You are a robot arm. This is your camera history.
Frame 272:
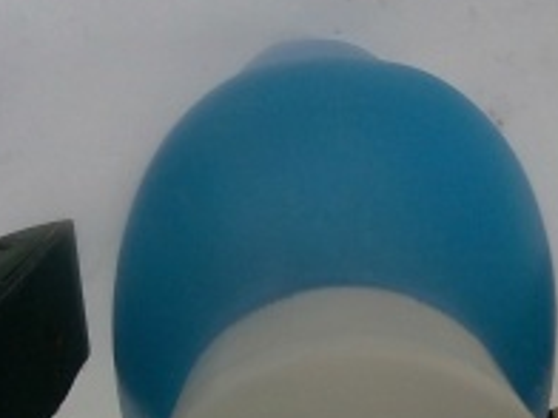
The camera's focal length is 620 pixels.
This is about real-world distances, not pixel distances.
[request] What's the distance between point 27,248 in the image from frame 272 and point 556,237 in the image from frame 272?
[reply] 0.206 m
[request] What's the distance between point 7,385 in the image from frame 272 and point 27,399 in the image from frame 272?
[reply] 0.006 m
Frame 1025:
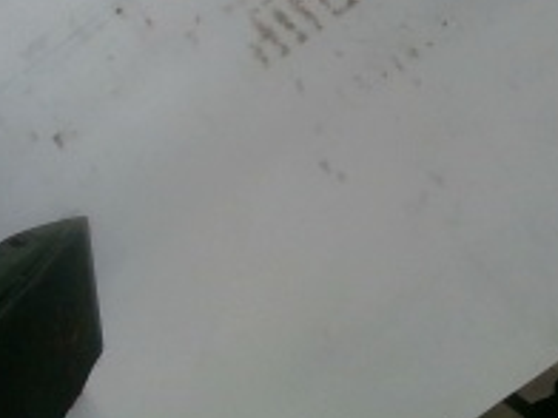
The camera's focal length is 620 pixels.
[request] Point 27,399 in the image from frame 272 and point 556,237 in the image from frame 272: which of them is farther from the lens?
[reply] point 556,237 in the image from frame 272
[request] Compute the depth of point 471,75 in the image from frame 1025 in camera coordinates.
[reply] 0.330 m
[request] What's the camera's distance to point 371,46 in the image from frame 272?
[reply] 0.221 m
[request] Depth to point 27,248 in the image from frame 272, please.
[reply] 0.088 m
